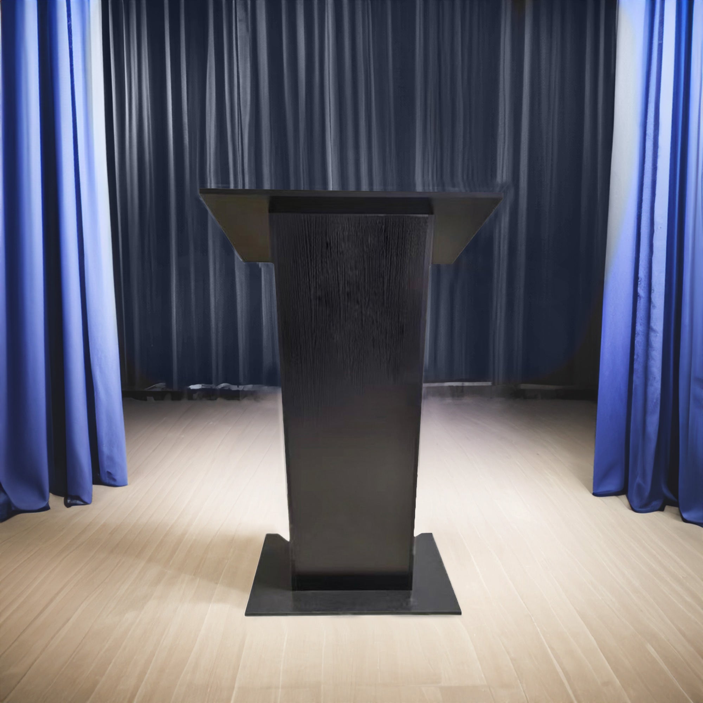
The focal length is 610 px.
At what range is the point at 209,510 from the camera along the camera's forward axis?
6.41ft

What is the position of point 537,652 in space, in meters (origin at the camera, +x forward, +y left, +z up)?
(1.23, -0.37, -0.60)

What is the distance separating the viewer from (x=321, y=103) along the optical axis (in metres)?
3.40

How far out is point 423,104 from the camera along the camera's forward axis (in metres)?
3.43

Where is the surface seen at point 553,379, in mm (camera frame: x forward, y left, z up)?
(3631, -1201, -168)

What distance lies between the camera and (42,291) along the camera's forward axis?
6.14 ft

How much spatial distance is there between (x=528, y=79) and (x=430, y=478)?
2.40 metres

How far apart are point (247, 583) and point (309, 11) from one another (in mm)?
3068

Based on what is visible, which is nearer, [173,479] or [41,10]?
[41,10]

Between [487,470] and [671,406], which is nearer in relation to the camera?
[671,406]

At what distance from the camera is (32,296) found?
6.09 feet

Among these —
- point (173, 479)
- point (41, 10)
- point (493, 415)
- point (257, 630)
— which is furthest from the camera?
point (493, 415)

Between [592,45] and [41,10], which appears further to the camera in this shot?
[592,45]

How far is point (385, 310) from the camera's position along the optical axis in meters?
1.21

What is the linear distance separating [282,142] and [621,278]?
2.16m

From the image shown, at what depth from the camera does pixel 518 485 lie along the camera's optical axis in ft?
7.13

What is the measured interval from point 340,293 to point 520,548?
0.96 meters

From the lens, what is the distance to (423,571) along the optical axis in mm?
1509

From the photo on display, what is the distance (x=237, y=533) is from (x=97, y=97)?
1514 millimetres

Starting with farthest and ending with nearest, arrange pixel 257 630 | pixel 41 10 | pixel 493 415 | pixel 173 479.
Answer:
pixel 493 415 → pixel 173 479 → pixel 41 10 → pixel 257 630

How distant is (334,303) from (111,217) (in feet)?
8.90

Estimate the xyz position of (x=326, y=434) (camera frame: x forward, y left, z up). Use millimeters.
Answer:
(1267, 51, -172)

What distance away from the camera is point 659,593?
4.76 feet
